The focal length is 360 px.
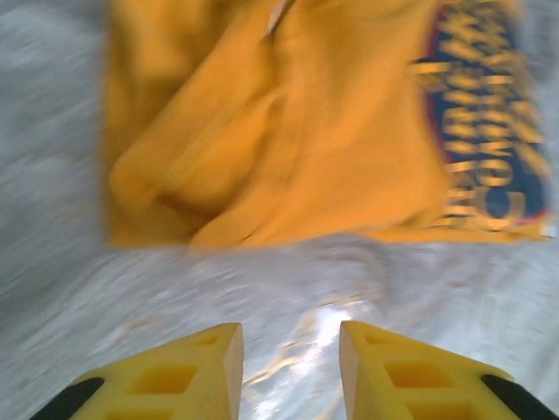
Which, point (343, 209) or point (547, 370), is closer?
point (343, 209)

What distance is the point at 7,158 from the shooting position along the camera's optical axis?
131mm

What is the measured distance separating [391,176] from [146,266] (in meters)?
0.123

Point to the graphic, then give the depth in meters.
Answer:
(484, 144), 0.217 meters

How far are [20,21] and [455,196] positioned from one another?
0.733 feet

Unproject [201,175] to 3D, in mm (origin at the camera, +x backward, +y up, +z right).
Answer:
(-145, 14, -32)

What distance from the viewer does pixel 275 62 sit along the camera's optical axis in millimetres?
160

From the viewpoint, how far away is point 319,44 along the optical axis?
0.567 ft

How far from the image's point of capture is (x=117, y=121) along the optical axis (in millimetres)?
150

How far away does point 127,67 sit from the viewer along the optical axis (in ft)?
0.500

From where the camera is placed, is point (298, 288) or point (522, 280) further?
point (522, 280)

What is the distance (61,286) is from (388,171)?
0.500 ft

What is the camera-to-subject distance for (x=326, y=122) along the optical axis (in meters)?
0.164

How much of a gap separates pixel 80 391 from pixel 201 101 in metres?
0.111

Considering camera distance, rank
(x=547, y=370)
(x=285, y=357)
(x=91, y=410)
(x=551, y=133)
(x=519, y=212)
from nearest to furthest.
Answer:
1. (x=91, y=410)
2. (x=285, y=357)
3. (x=519, y=212)
4. (x=547, y=370)
5. (x=551, y=133)

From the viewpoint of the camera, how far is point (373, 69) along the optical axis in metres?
0.178

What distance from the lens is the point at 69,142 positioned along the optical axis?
141mm

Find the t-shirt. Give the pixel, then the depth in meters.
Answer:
(298,127), 0.159 meters

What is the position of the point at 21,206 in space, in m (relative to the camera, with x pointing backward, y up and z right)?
(-0.131, 0.001, -0.095)
